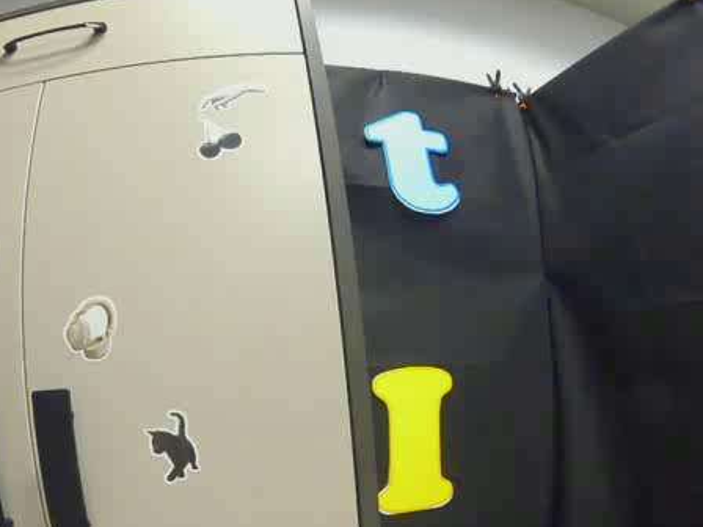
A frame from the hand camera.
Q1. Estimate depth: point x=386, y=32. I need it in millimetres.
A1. Around 1262 millimetres.

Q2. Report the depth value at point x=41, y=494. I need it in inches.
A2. I'd estimate 11.6 inches.

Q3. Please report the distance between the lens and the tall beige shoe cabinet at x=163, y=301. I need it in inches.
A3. 14.3 inches, roughly.

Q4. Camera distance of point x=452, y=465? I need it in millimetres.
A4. Approximately 903 millimetres.

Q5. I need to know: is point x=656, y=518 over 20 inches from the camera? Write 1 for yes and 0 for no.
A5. 1

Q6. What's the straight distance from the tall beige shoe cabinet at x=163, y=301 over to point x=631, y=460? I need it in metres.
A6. It comes to 0.862 metres.

